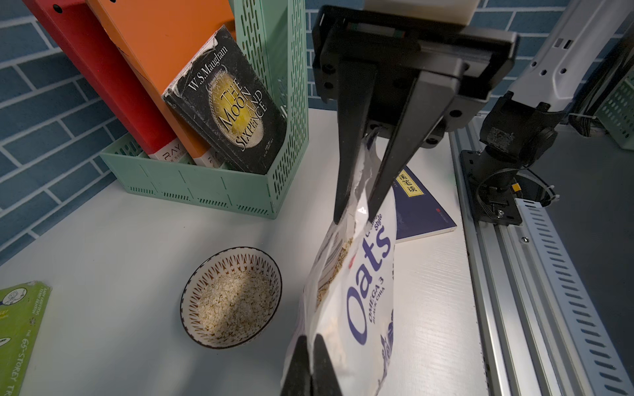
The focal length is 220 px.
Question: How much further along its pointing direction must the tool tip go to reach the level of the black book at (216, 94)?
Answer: The black book at (216, 94) is 28.8 centimetres ahead.

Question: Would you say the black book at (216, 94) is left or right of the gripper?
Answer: My answer: left.

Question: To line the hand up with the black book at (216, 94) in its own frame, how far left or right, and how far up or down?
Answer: You'd move 13.1 centimetres left and 8.6 centimetres up.

